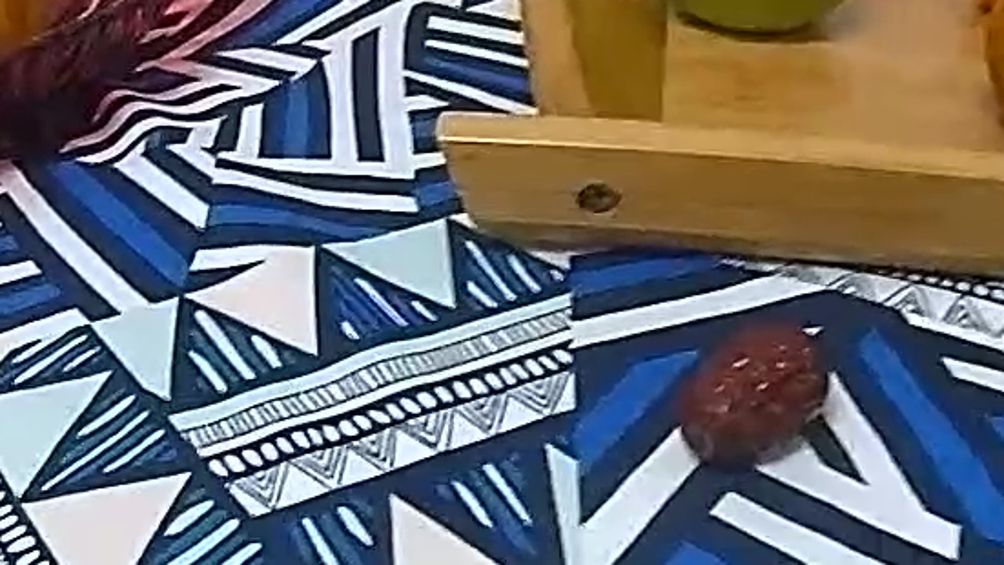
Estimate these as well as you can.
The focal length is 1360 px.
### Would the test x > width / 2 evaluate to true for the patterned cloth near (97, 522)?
no

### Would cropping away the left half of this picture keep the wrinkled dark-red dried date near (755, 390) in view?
yes

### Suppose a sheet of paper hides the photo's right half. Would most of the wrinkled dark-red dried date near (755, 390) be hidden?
yes

